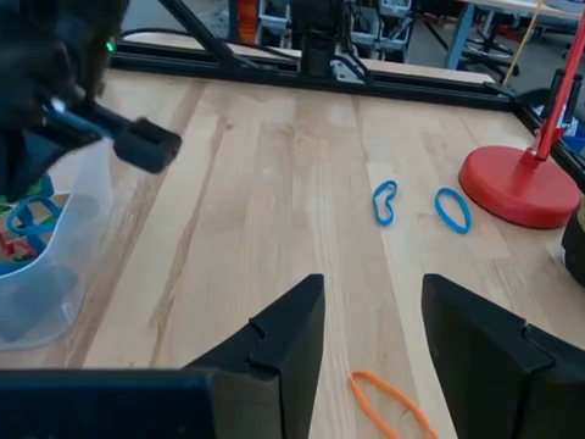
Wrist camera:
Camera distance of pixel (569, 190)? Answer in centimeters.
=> Pixel (569, 190) sits about 44.6cm away.
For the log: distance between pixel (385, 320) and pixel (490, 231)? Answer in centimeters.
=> About 18.7cm.
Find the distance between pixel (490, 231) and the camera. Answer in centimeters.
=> That's 42.1cm.
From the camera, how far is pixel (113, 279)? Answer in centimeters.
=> 33.9cm.
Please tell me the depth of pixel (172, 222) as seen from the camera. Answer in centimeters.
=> 39.6cm or so.
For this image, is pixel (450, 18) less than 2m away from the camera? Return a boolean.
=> false
